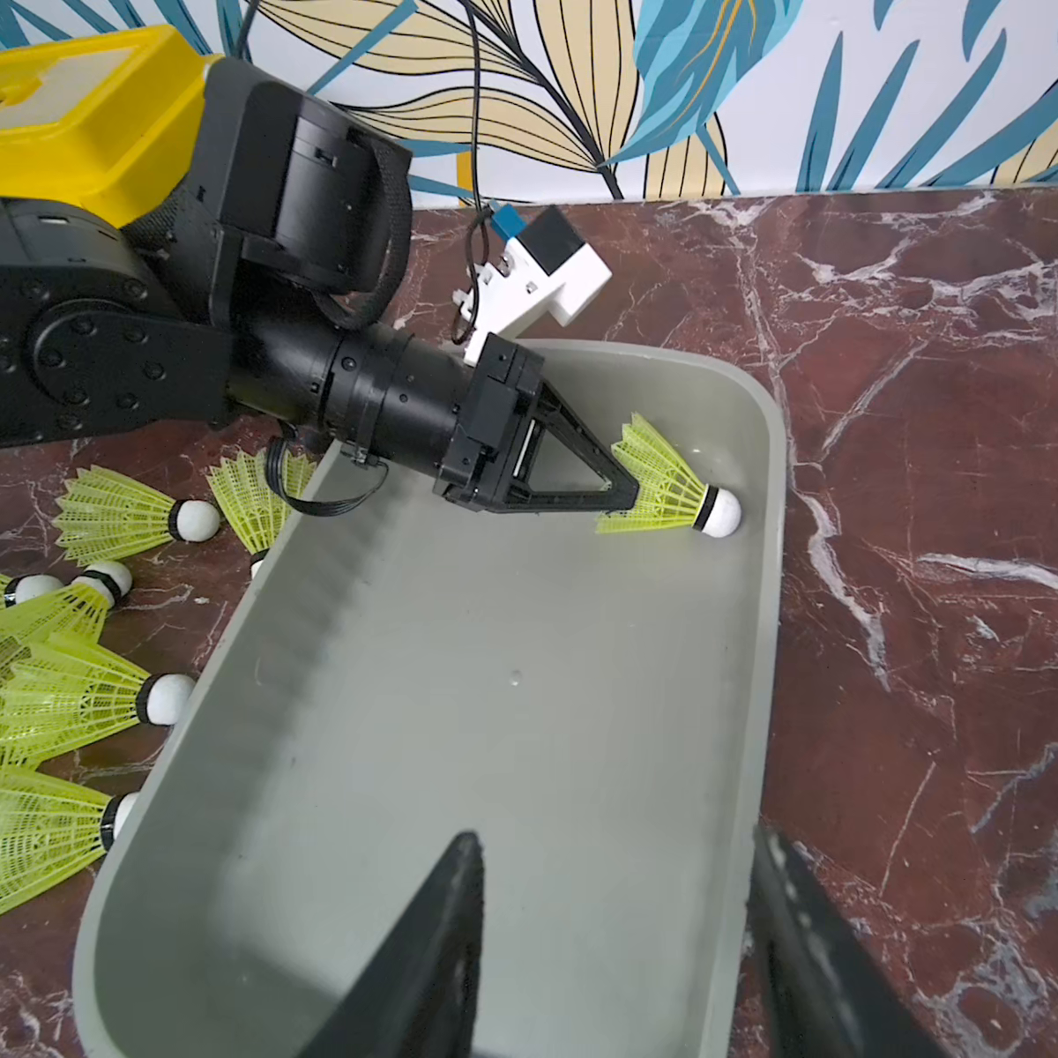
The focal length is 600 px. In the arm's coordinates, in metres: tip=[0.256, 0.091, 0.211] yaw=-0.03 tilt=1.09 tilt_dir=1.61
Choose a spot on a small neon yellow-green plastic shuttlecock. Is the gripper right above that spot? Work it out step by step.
Small neon yellow-green plastic shuttlecock: pixel (31, 824)
Spot straight below the gripper: (680, 933)
Error right in the image ≈ -0.313 m
Error up in the image ≈ 0.041 m
Image right, in the arm's axes = (cos(yaw), sin(yaw)) = (cos(-0.03), sin(-0.03)) = (1.000, -0.030)
Image up, in the arm's axes = (-sin(yaw), cos(yaw)) = (0.030, 1.000)
Move = error right · image right + error up · image up = -0.313 · (1.000, -0.030) + 0.041 · (0.030, 1.000) = (-0.312, 0.050) m
Target = tip + move = (0.256, 0.091) + (-0.312, 0.050) = (-0.056, 0.141) m
Length of the move = √((-0.312)² + 0.050²) = 0.316 m
Lined up (within 0.02 m)? 0.316 ≥ 0.02, so no
